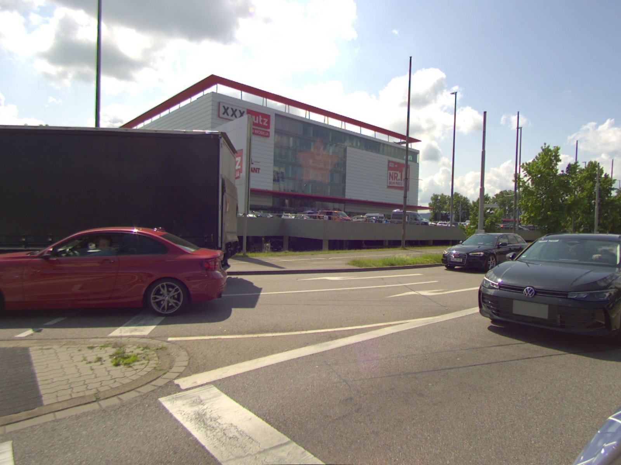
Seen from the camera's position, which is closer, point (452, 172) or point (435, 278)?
point (435, 278)

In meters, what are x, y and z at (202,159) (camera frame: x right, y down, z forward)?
(-2.67, -1.74, 9.47)

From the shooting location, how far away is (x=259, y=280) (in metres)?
10.9

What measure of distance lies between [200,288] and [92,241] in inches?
104

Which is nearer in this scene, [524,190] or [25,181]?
[25,181]

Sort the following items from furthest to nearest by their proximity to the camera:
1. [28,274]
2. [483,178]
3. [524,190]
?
1. [524,190]
2. [483,178]
3. [28,274]

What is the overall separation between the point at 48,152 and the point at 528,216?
149 feet

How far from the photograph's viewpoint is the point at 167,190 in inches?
372

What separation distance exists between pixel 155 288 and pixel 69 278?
1.27 metres

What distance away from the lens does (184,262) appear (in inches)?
254

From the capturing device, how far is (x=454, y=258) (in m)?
14.8

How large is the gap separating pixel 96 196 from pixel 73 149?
4.02ft

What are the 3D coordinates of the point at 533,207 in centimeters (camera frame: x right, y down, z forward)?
(2489, -267, 4293)

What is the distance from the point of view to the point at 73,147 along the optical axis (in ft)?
30.4

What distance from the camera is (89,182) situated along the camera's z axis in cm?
931

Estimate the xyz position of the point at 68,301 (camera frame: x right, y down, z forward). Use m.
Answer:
(-3.77, 1.03, 6.03)

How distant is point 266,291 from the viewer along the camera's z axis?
29.5 feet

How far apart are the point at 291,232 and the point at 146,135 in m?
19.0

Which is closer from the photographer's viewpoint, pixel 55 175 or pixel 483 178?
pixel 55 175

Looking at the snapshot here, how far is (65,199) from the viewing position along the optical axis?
9.28m

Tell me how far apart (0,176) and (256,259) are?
8514mm

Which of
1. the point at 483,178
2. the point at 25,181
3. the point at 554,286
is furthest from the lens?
the point at 483,178

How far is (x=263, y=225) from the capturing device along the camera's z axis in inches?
1083
